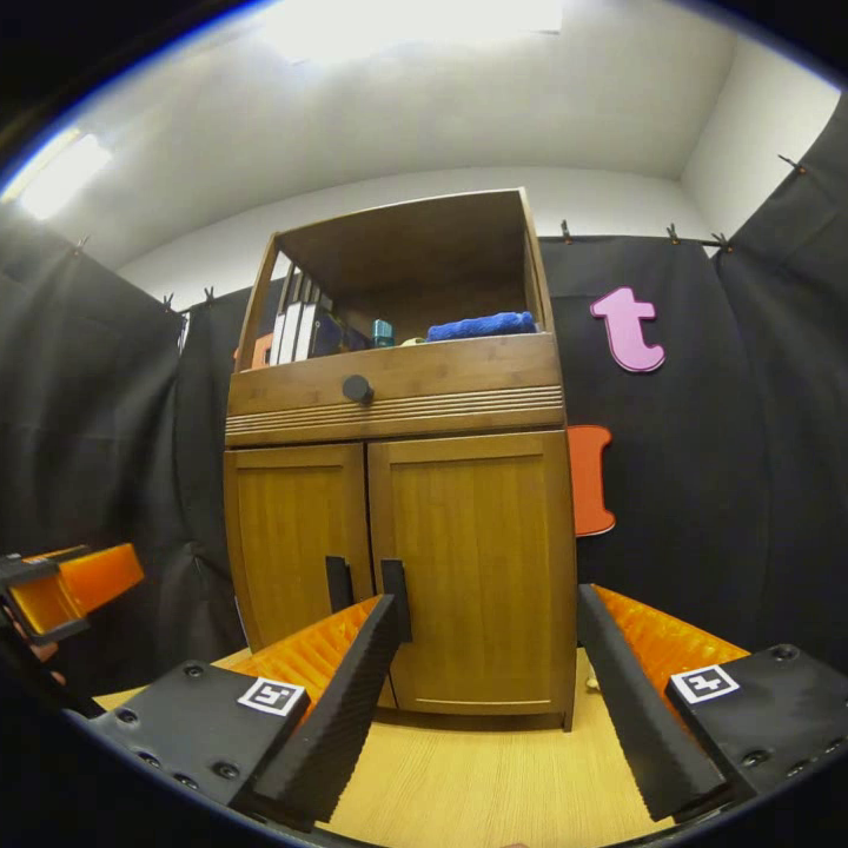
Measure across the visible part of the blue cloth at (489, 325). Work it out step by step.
True size ≈ 17.6 cm
Opposite edges: (428, 331), (532, 321)
Size in the image = √((532 − 428)² + (331 − 321)²) = 104 px
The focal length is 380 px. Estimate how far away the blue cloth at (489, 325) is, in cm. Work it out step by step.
Depth = focal length × true size / size in the image = 380 × 17.6 / 104 = 64.3 cm
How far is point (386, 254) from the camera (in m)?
0.866
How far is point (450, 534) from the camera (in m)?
0.500
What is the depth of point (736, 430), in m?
0.871
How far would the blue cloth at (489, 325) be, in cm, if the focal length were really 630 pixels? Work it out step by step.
Depth = focal length × true size / size in the image = 630 × 17.6 / 104 = 106.6 cm
